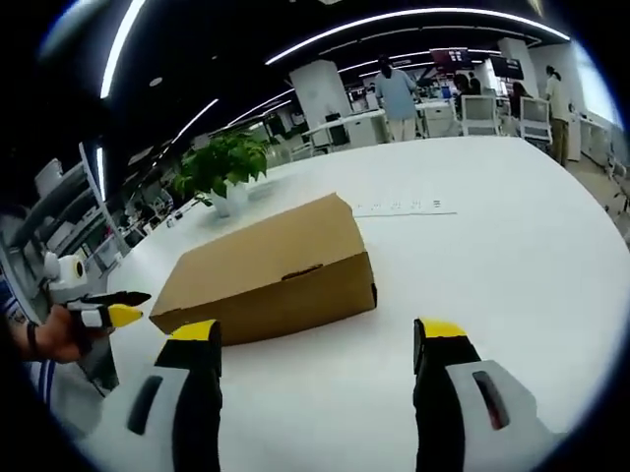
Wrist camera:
Which is at less depth: the plant located at <221, 169> or the surface at <439, 272>? -> the surface at <439, 272>
Is the distance from the camera to the surface at <407, 158> smaller than the distance from the camera to the surface at <346, 395>? -> no
Between the surface at <407, 158> and the plant located at <221, 169>, how far is it? -> approximately 605 mm
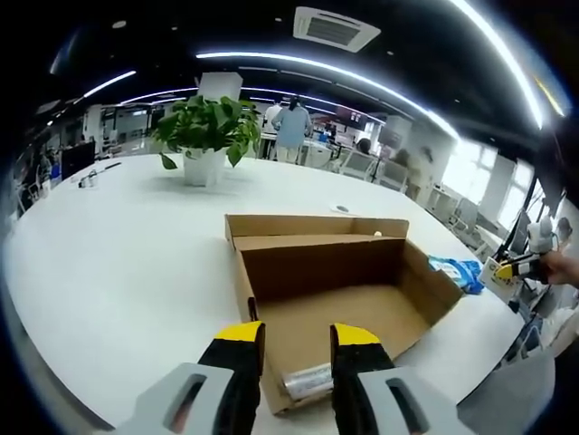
Which is at less depth: the potted plant located at <206, 136> or the silvery wrapped roll located at <306, 382>? -> the silvery wrapped roll
Is the distance from the camera to the blue pack located at <457, 270> smaller than the distance from the camera to the brown shoe box located at <339, 290>? -> no
Between the surface at <283, 304> and the brown shoe box located at <339, 290>, how far is it? -> approximately 98 mm
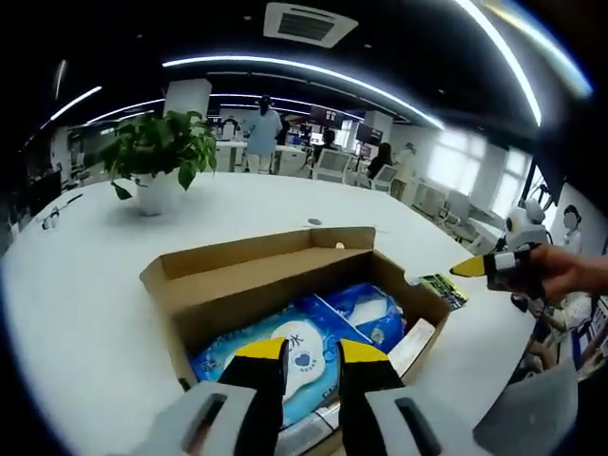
Which is at less depth: the box located at <285, 285> or the potted plant located at <157, 157>? -> the box
Is the distance from the camera to the surface at <471, 249> smaller than the distance from the camera to the soft pack located at <304, 347>? -> no
Between the box located at <285, 285> and the potted plant located at <157, 157>, how far is it? -> approximately 425 mm
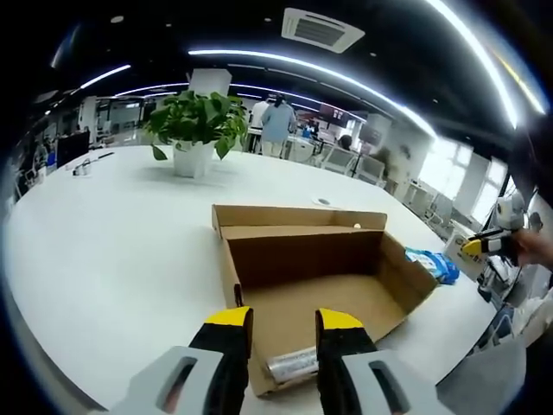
Which is at less depth: the open shoe box located at <311, 277> or the small silver tube located at <292, 363>? -> the small silver tube
Is the distance from the camera to the surface at <408, 333> smaller than the distance from the camera to the surface at <231, 224>? -> yes
Between the open shoe box located at <311, 277> and the small silver tube located at <292, 363>, how far is it? -> approximately 164 mm
